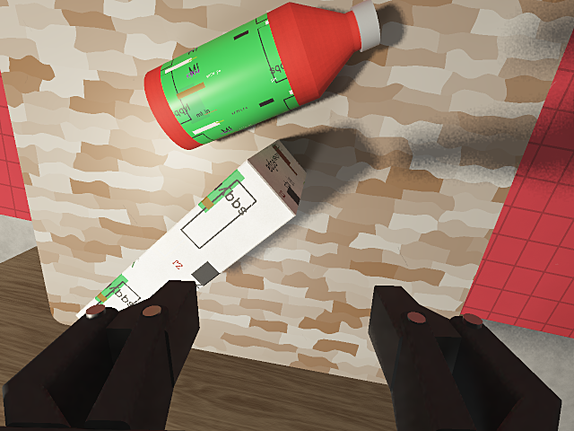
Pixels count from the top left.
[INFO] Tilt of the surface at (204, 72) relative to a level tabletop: 17°
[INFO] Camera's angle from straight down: 21°
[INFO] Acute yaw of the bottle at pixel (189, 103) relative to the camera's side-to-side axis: 21°
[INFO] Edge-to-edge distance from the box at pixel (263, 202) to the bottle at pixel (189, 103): 1.9 centimetres
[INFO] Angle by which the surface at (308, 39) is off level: 32°
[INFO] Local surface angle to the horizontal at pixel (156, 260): 0°
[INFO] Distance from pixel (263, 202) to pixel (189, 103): 10.2 centimetres
